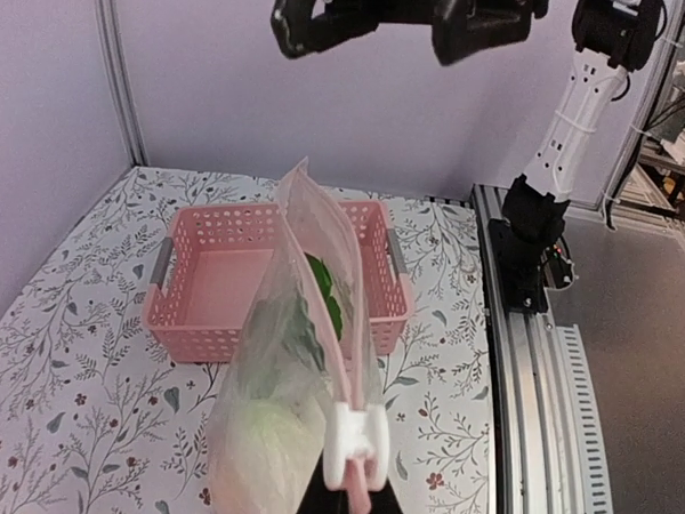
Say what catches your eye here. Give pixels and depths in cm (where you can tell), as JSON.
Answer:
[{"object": "white slider", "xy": [357, 434], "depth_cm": 8.3}, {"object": "metal rail", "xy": [534, 414], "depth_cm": 39.3}, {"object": "pinkish zipper", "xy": [354, 322]}]

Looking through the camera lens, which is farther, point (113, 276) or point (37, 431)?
point (113, 276)

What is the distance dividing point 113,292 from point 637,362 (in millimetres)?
764

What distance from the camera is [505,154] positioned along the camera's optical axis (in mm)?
667

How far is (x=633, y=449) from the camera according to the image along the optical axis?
1.130 feet

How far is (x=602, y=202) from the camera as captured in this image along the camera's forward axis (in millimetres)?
675

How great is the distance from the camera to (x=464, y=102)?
2.018 ft

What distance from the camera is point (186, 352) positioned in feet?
1.34

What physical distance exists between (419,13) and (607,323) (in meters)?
0.54

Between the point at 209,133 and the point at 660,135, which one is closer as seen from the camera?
the point at 209,133

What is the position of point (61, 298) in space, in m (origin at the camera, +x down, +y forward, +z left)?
(0.065, 0.482, 0.425)

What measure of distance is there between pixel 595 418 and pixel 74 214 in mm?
899

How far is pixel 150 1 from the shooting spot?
1.814 feet

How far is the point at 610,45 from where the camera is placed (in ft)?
1.03

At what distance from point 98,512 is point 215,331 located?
24.1 centimetres

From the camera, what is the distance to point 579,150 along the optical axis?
15.86 inches

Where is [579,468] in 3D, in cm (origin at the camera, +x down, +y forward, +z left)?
(23.9, 33.7, -26.4)

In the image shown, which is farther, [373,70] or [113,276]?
[373,70]
